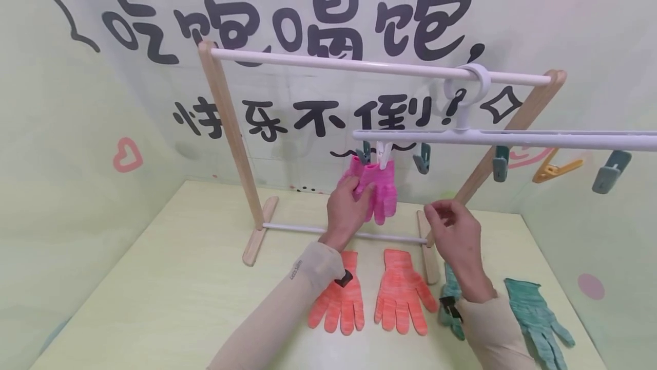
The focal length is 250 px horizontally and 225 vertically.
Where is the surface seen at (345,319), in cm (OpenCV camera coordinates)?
(1.6, 29.6, 48.3)

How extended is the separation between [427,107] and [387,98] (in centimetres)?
8.6

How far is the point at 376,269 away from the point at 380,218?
138mm

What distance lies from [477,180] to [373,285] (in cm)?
31.9

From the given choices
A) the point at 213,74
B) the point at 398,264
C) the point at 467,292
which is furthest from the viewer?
the point at 398,264

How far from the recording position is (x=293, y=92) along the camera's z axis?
48.5 centimetres

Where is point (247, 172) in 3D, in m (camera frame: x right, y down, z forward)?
(-0.175, -0.022, 0.476)

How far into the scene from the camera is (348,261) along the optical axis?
57.5cm

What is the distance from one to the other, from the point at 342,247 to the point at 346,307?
0.593 feet

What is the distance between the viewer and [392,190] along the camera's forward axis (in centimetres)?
48.1

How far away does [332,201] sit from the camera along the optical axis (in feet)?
1.508

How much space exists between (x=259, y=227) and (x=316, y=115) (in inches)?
12.97

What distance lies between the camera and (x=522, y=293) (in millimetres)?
532

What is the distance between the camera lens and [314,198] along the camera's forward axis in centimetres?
73.0

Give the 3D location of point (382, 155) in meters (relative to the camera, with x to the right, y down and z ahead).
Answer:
(0.082, -0.056, 0.445)

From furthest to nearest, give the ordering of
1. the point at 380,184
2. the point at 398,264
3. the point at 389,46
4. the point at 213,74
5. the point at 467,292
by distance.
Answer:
the point at 398,264, the point at 380,184, the point at 389,46, the point at 467,292, the point at 213,74

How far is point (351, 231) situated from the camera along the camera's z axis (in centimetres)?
42.3

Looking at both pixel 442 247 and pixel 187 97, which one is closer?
pixel 442 247

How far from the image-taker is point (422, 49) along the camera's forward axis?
0.406 m

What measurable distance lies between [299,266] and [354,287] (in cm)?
20.3

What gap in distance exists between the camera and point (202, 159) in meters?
0.686

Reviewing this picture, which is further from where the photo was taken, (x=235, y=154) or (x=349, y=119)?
(x=349, y=119)
